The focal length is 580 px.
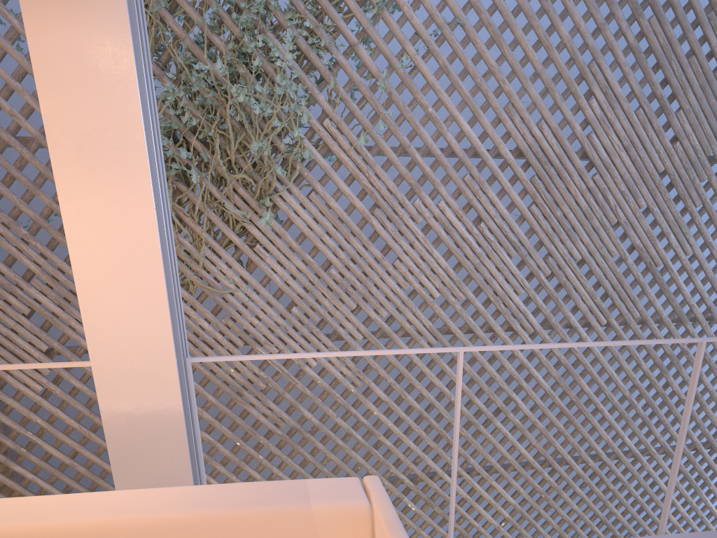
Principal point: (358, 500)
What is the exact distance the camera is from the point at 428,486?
3180 millimetres

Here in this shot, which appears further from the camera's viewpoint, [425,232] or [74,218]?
[425,232]

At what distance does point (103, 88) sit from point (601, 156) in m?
2.55

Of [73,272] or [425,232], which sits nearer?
[73,272]

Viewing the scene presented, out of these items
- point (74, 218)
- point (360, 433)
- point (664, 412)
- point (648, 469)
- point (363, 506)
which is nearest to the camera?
point (363, 506)

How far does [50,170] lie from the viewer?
2176 millimetres

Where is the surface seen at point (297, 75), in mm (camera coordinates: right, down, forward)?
(-215, -1507, 2042)

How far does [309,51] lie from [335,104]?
20 centimetres

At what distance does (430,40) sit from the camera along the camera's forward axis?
7.62 ft

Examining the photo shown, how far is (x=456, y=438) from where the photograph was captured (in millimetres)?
1297

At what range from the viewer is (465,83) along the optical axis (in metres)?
3.52

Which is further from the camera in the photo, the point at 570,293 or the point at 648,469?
the point at 648,469

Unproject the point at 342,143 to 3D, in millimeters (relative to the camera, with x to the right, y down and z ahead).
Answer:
(-68, -1477, 2386)

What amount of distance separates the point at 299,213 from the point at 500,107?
0.99 m

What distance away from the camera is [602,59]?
251 cm

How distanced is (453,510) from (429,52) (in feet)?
7.03

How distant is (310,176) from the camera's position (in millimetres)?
2400

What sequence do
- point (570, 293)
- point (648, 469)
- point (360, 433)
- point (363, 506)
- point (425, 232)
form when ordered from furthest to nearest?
point (360, 433), point (648, 469), point (570, 293), point (425, 232), point (363, 506)

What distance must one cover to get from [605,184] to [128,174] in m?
2.57

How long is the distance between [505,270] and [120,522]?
251 centimetres

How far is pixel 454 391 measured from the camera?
4275mm

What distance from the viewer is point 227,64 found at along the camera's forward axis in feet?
7.35

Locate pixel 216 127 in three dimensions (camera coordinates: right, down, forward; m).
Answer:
(-0.55, -1.43, 2.22)
